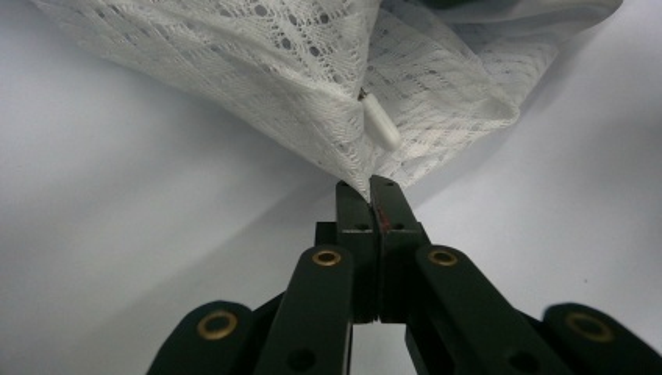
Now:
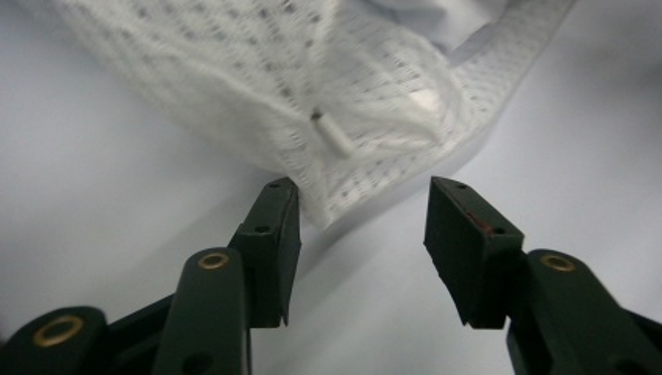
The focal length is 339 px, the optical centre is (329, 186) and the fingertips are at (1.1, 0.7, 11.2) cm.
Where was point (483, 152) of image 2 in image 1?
[498, 154]
